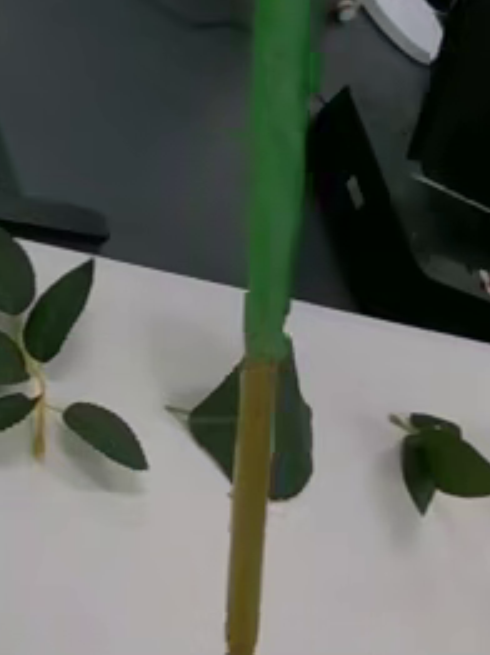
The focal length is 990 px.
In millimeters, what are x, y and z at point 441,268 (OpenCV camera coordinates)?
(451, -129, 2305)

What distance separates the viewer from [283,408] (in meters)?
0.544

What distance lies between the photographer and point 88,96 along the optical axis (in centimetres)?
208.7

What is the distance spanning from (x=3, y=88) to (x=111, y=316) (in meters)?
1.510

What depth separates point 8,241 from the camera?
0.473 meters

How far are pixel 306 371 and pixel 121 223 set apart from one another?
136.0 centimetres

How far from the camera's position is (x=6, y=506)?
0.402m

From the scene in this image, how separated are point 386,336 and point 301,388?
0.129 meters

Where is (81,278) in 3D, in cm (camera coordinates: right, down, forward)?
(-7.8, -2.2, 47.5)

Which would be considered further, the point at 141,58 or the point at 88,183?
the point at 141,58

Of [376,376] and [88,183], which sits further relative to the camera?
[88,183]

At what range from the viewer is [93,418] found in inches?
17.49

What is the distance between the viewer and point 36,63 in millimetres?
2027

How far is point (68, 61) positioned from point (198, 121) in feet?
1.176

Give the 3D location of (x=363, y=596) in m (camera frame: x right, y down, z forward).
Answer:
(0.065, 0.148, 0.526)

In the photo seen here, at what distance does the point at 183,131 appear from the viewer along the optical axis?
2.273 meters

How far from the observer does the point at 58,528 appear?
0.413m

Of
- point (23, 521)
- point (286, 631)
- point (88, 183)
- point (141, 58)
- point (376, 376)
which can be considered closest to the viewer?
point (23, 521)

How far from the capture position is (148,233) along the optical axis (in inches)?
77.38

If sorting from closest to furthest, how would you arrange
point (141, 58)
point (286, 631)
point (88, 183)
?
point (286, 631), point (88, 183), point (141, 58)

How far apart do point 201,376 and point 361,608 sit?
154 millimetres

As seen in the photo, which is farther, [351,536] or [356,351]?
[356,351]

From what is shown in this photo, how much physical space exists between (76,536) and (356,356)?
295mm
